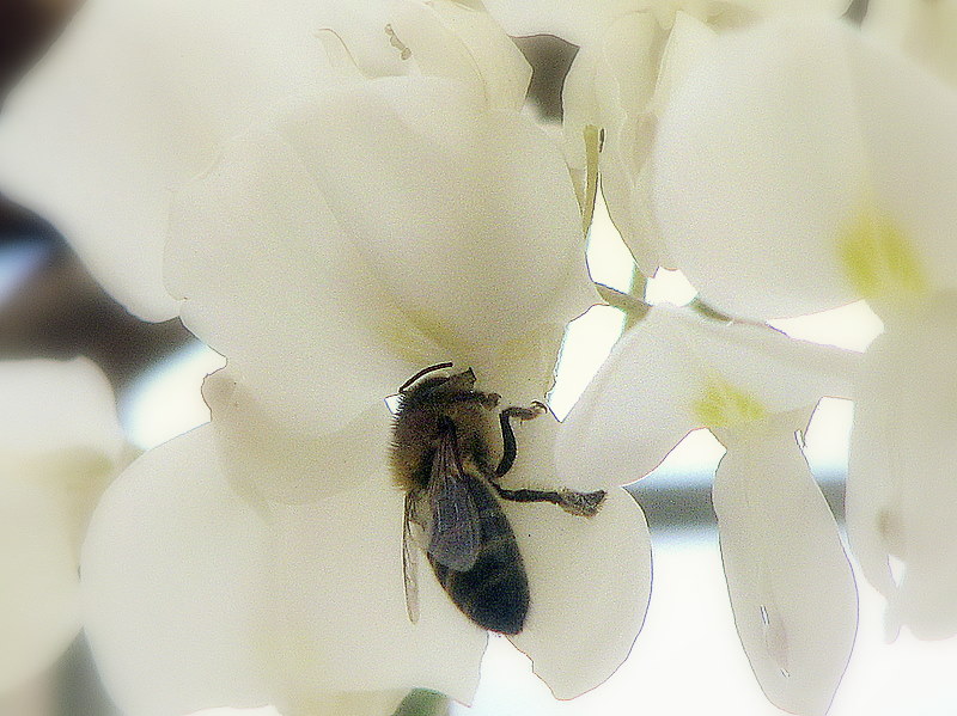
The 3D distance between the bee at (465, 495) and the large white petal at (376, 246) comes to 19 mm.
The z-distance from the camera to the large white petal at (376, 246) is 77 mm.
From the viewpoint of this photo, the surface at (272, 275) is 76 mm away.
